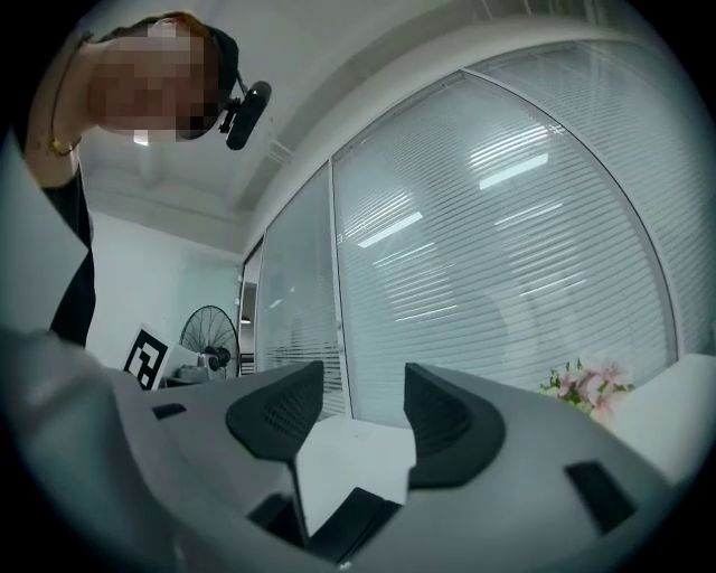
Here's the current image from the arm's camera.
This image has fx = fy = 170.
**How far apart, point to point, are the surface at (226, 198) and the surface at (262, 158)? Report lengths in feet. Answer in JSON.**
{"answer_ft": 3.2}

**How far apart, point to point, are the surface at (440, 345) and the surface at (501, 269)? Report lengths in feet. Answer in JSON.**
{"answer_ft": 0.9}

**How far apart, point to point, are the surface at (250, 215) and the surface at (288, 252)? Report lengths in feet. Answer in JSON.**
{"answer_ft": 7.0}

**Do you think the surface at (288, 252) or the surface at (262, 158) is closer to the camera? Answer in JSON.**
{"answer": "surface at (288, 252)"}

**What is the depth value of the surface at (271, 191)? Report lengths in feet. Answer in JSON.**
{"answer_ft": 6.2}

